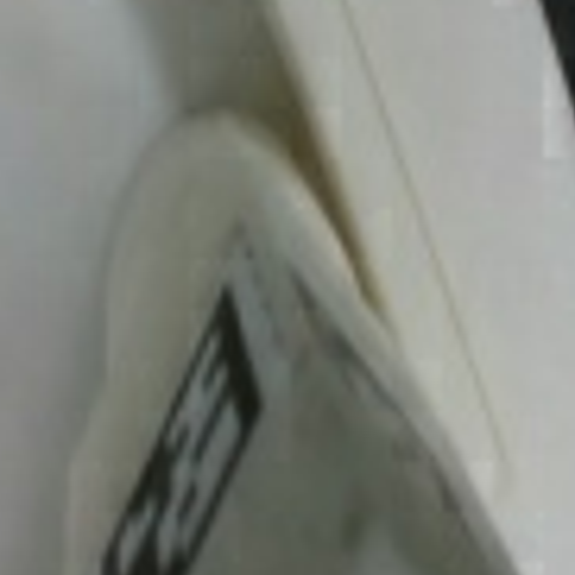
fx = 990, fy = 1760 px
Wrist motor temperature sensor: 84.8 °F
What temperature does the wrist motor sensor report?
The wrist motor sensor reports 84.8 °F.
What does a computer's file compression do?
It makes files take up less storage space by encoding their data more efficiently.
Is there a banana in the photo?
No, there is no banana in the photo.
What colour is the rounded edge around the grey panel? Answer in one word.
White
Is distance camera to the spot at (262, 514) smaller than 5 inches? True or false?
True.
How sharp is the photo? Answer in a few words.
Blurry and low resolution.
